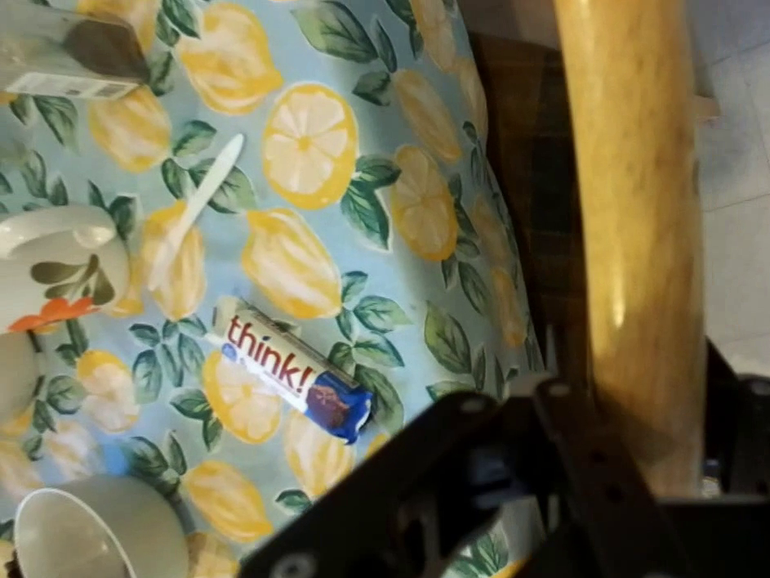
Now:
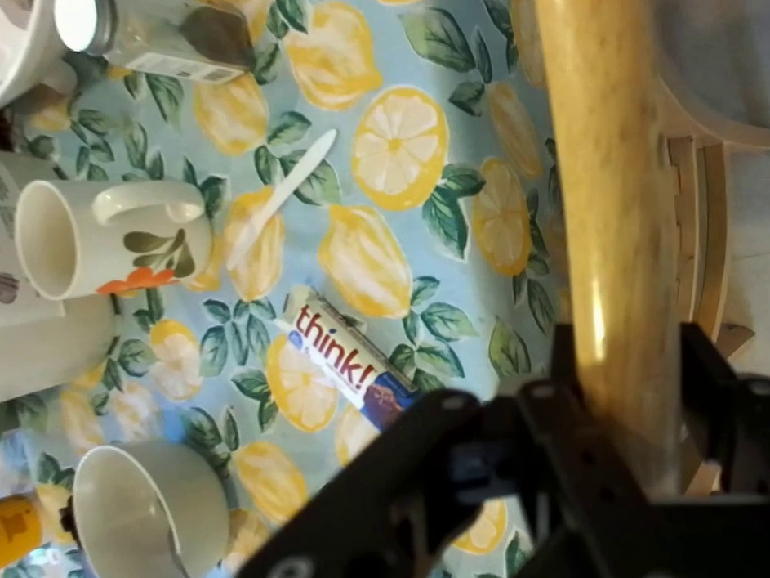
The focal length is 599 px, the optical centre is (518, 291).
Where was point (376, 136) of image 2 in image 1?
[285, 136]
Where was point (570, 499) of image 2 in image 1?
on the gripper
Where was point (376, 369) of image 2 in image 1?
[314, 370]
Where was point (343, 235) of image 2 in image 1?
[264, 241]
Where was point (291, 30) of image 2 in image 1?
[182, 37]
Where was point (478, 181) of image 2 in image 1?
[393, 170]
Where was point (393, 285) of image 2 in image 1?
[322, 284]
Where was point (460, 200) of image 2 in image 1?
[377, 191]
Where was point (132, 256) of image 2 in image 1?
[43, 288]
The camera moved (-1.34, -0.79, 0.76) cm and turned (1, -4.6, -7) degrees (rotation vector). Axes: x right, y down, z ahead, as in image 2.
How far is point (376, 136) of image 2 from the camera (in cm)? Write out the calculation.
Match in image 1: (285, 136)
Lens distortion: small
Without the rotation = (285, 136) rotated by (-1, 4.6, 7) degrees = (359, 127)
Disparity in x = 359 - 376 = -17 px
Pixels from centre = 359 - 518 = -159 px
Depth = (focal length × move right - pixels from centre × move ahead) / disparity = (599 × (-1.34) - (-159) × 0.76) / (-17) = (-802.66 - (-120.84)) / (-17) = -681.82 / (-17) = 40.1 cm
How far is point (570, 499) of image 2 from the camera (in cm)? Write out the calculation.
Match in image 1: it moves with the camera, so can't triangulate
Depth ≈ 8.7 cm
